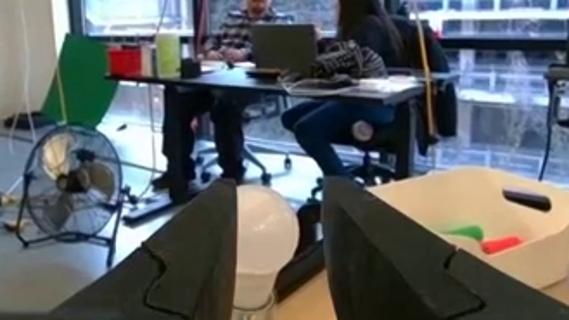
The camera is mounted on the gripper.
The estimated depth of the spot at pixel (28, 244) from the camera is 2641 millimetres.
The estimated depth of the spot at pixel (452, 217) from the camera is 658 millimetres.
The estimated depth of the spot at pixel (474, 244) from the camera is 490 millimetres.
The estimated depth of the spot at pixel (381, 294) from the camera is 78 millimetres.
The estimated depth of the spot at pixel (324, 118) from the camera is 2494 millimetres.
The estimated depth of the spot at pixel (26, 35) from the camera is 4631 millimetres.
